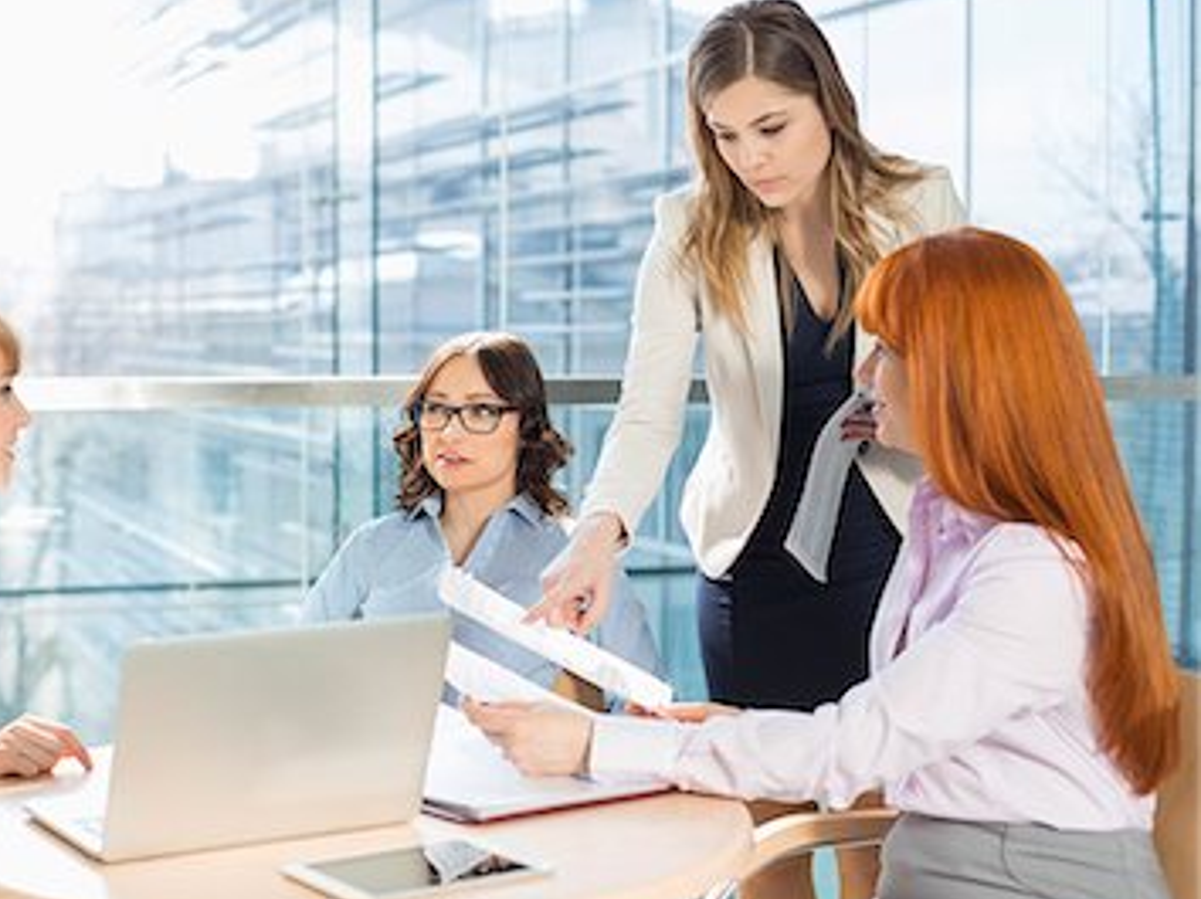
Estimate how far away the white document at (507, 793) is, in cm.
229.1
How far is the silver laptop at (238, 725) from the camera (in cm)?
199.9
